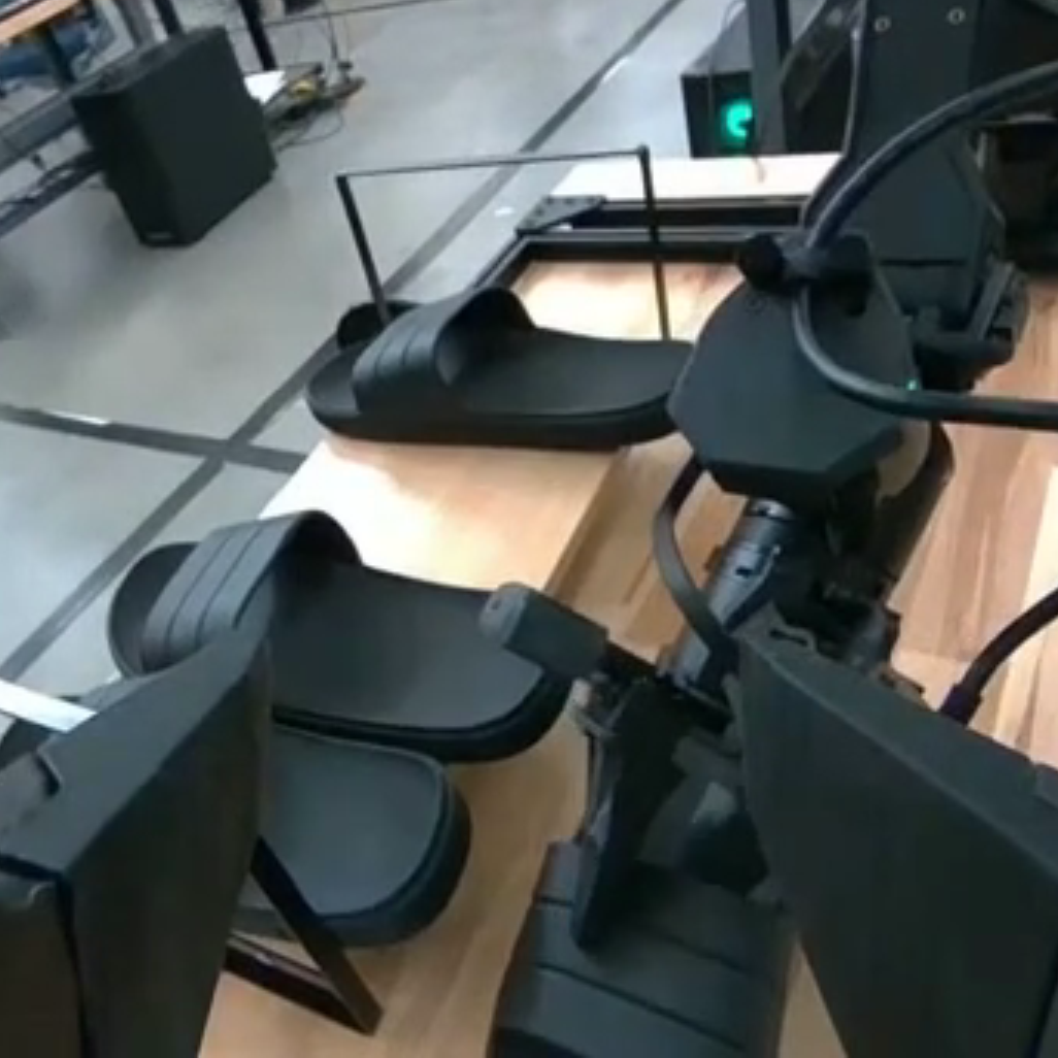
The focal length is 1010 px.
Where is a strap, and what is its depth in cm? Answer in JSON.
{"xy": [221, 583], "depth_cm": 46.9}
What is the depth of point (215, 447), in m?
2.555
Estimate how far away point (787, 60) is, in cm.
170.8
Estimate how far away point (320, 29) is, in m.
5.123
